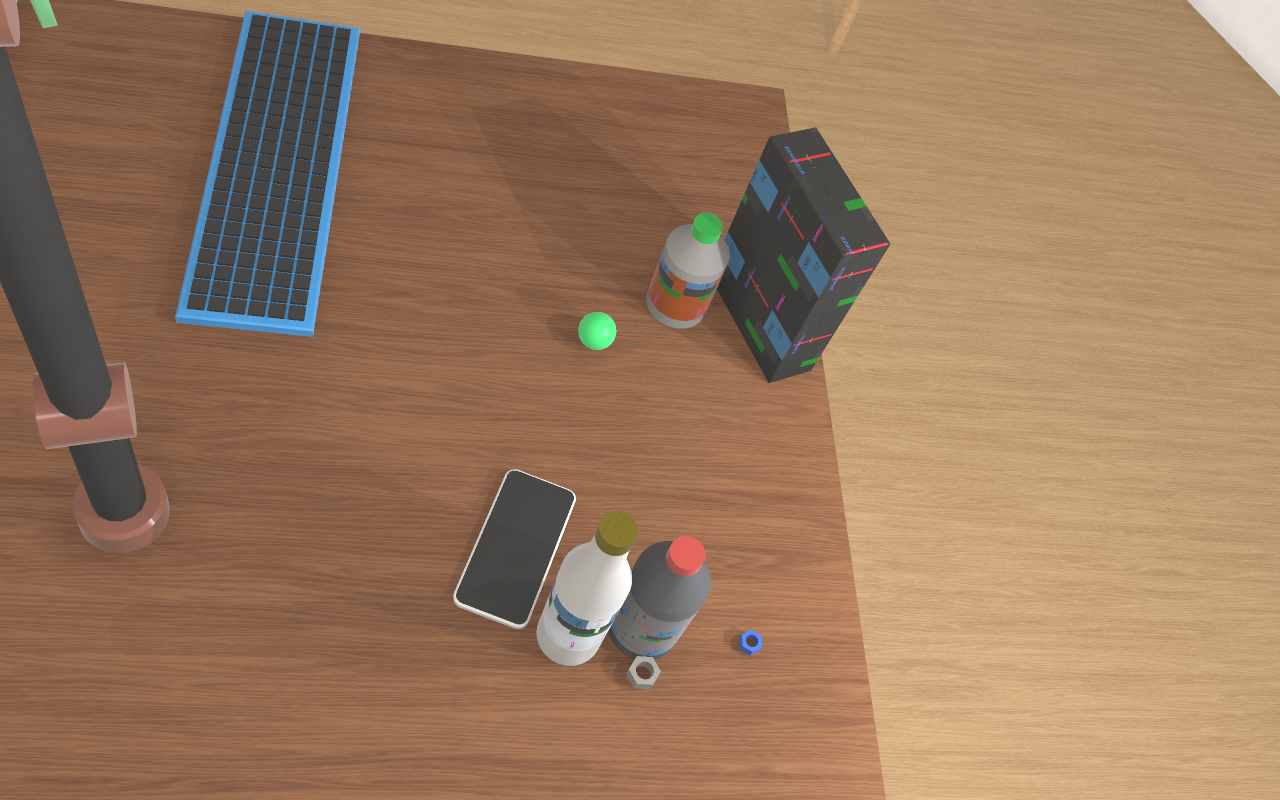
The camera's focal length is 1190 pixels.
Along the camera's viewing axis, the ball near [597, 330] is 1.2 meters out.
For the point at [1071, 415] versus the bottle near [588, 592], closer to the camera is the bottle near [588, 592].
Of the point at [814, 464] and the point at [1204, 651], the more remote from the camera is the point at [1204, 651].
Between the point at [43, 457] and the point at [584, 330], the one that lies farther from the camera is the point at [584, 330].
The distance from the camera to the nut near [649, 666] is 1.1 meters.
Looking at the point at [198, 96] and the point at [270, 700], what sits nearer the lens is the point at [270, 700].
